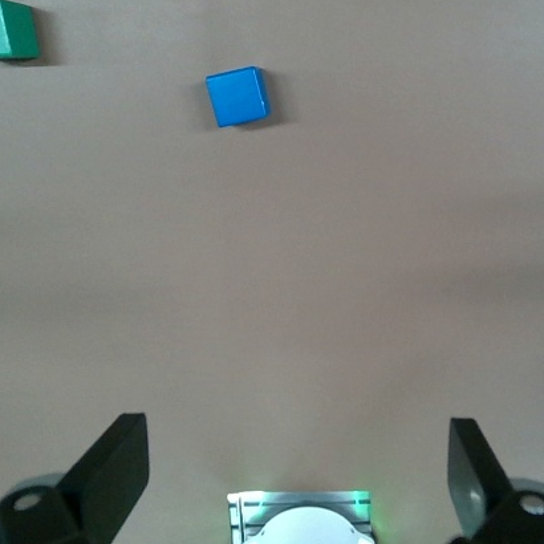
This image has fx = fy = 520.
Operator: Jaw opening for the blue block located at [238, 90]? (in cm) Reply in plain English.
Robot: The real-world width of the blue block located at [238, 90] is close to 5.4 cm.
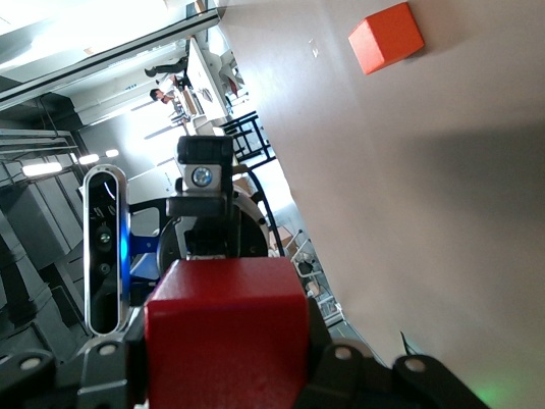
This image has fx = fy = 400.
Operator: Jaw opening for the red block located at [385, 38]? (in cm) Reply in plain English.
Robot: The real-world width of the red block located at [385, 38] is close to 6.6 cm.
